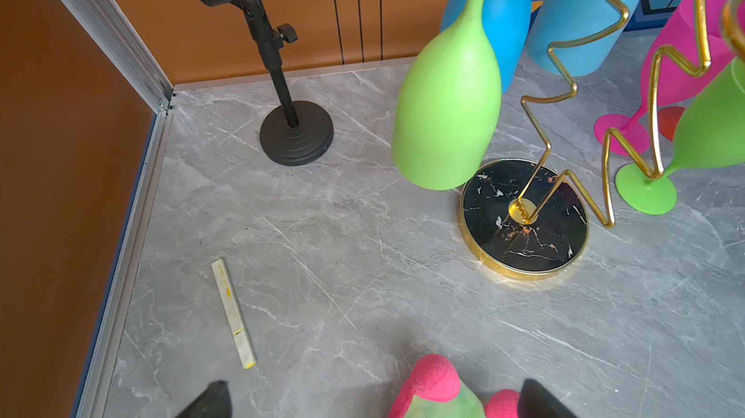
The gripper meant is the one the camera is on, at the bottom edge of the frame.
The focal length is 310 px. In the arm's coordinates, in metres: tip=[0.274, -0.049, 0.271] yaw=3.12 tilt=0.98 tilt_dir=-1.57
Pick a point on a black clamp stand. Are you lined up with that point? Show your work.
Black clamp stand: pixel (296, 129)
Where the gripper would land if lowered vertically: (381, 406)
Offset right in the image ≈ -0.121 m
Offset up in the image ≈ 0.336 m
Image right, in the arm's axes = (cos(yaw), sin(yaw)) = (cos(3.12), sin(3.12)) = (-1.000, 0.022)
Image up, in the arm's axes = (-sin(yaw), cos(yaw)) = (-0.022, -1.000)
Move = offset right · image right + offset up · image up = -0.121 · (-1.000, 0.022) + 0.336 · (-0.022, -1.000) = (0.114, -0.339) m
Goal = tip + move = (0.274, -0.049) + (0.114, -0.339) = (0.388, -0.388) m
Distance to move = √(0.114² + (-0.339)²) = 0.358 m
Lined up (within 0.02 m)? 0.358 ≥ 0.02, so no
